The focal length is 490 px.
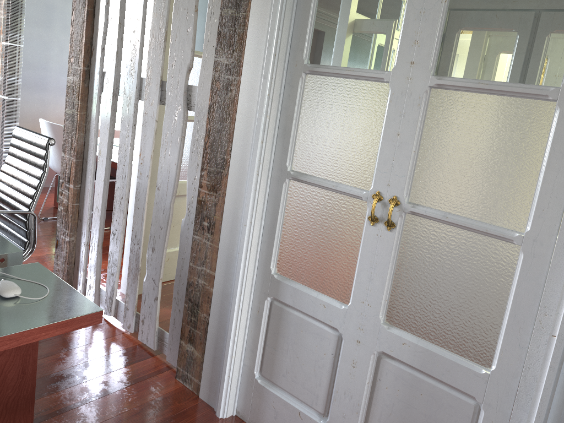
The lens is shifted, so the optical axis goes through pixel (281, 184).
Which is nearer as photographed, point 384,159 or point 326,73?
point 384,159

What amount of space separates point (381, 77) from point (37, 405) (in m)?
1.91

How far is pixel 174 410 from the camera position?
214 cm

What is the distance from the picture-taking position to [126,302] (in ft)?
8.81

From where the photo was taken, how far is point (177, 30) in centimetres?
231

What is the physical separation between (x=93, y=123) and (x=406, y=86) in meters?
1.95

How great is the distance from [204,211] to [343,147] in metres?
0.75

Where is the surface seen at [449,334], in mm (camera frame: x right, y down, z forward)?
(529, 475, 1542)

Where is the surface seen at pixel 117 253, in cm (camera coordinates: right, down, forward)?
(-92, 39, 272)

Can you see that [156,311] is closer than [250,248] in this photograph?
No

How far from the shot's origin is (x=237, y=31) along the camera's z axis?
6.56 ft

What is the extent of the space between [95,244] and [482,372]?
7.26 feet

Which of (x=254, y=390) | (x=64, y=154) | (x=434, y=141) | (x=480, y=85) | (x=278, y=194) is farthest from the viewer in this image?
(x=64, y=154)

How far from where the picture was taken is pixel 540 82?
53.1 inches

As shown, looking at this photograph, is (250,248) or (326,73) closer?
(326,73)

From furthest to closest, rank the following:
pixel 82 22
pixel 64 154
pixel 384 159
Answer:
1. pixel 64 154
2. pixel 82 22
3. pixel 384 159

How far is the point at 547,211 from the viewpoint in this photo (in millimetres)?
1334

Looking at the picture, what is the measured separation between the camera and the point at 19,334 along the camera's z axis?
4.03 ft

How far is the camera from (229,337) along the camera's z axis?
2.06 meters

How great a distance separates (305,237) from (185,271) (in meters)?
0.75

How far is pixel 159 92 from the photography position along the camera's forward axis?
2427 mm

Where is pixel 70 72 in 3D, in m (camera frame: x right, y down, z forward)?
(-1.26, -0.66, 2.89)

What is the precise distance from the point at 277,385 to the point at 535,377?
101cm
